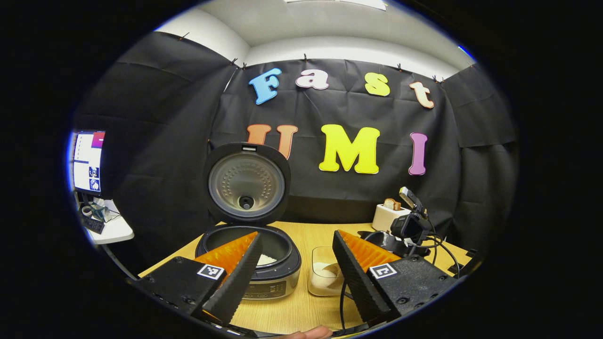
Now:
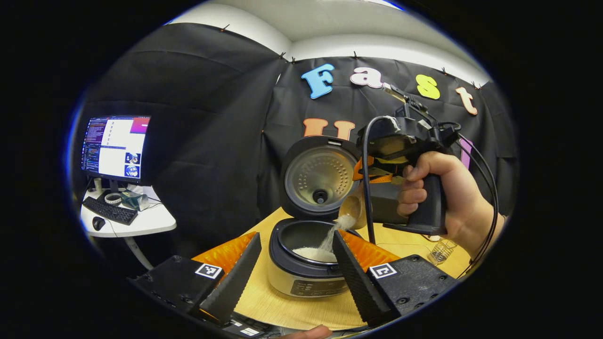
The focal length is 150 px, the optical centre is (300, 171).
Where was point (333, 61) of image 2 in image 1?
[282, 65]
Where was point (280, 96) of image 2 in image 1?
[226, 103]
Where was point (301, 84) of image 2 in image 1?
[248, 90]
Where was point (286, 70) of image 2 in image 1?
[235, 76]
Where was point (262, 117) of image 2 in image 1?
[208, 126]
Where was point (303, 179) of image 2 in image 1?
[227, 186]
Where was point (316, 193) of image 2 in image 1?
[241, 199]
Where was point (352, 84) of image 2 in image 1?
[297, 87]
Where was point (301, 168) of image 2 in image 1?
[222, 175]
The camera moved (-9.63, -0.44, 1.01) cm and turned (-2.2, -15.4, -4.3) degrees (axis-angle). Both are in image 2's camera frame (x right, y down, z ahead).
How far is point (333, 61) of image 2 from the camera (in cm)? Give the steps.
In image 1: (282, 65)
Lens distortion: too large to triangulate
Depth ≈ 86.0 cm
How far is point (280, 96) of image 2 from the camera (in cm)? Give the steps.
In image 1: (226, 103)
Lens distortion: too large to triangulate
Depth ≈ 98.4 cm
